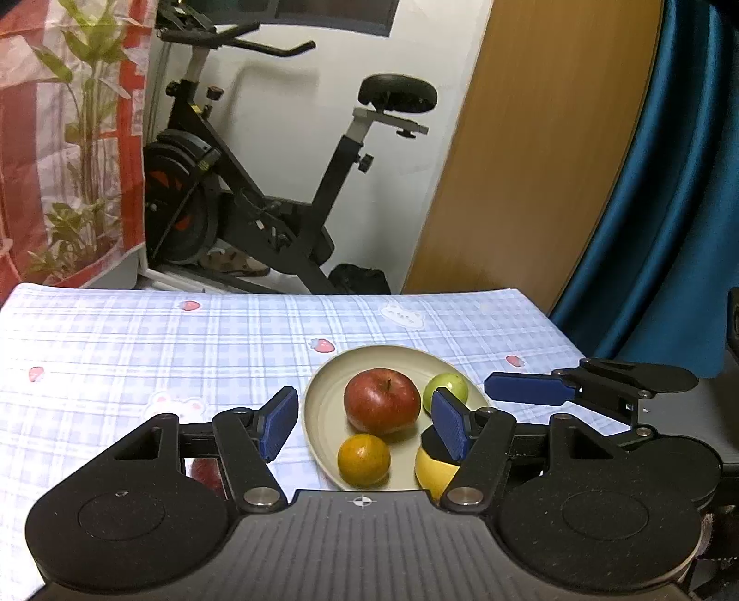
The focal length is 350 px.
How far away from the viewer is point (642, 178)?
43.8 centimetres

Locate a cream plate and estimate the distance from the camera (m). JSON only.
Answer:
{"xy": [323, 393], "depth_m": 0.329}

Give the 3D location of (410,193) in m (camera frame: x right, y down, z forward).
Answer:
(0.175, -0.429, 1.185)

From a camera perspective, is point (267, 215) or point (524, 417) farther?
point (267, 215)

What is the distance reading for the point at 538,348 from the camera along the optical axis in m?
0.489

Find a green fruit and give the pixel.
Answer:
(447,382)

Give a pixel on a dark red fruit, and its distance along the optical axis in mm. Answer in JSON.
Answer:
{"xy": [202, 471], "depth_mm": 194}

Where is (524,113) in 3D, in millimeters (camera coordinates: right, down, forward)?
(269, -329, 456)

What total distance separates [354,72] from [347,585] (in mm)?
1247

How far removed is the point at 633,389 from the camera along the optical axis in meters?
0.138

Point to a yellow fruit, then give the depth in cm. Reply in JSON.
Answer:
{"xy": [432, 469], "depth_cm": 25.1}

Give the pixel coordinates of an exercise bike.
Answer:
[269,229]

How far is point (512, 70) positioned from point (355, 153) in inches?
20.04

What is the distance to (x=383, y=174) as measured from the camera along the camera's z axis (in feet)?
3.797

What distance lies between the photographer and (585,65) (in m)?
0.372

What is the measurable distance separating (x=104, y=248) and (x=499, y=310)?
105.8 cm

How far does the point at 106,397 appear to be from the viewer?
0.266m

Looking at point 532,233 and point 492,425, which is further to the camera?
point 532,233

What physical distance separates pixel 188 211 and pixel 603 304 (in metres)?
1.211

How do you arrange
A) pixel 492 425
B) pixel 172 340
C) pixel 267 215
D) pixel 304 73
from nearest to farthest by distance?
pixel 492 425 → pixel 172 340 → pixel 267 215 → pixel 304 73

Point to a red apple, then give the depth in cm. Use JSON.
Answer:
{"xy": [380, 400], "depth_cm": 27.9}

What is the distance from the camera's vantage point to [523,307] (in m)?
0.585

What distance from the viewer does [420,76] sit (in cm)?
93.8
